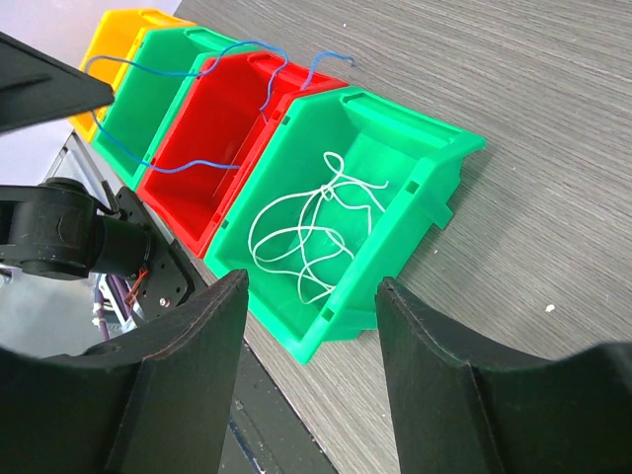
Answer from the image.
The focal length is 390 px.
1. What's the along-axis gap between the gripper tips and the open-topped green plastic bin seen at 389,145, in metres?
About 0.174 m
2. State the lateral offset of the open-topped green plastic bin seen at 389,145 with respect to the gripper tips. (Unit: metres)
0.060 m to the right
